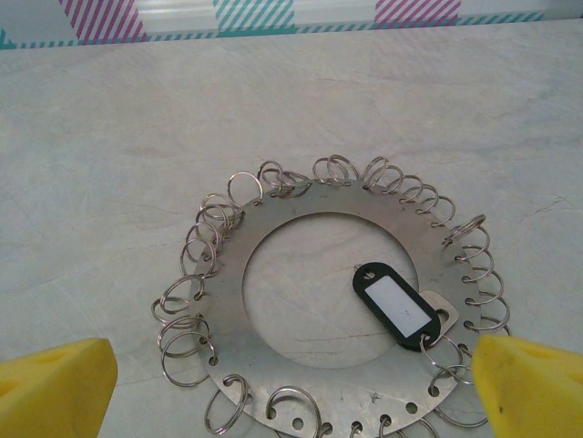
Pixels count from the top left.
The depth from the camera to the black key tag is 16.7 centimeters.
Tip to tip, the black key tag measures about 4.7 centimeters.
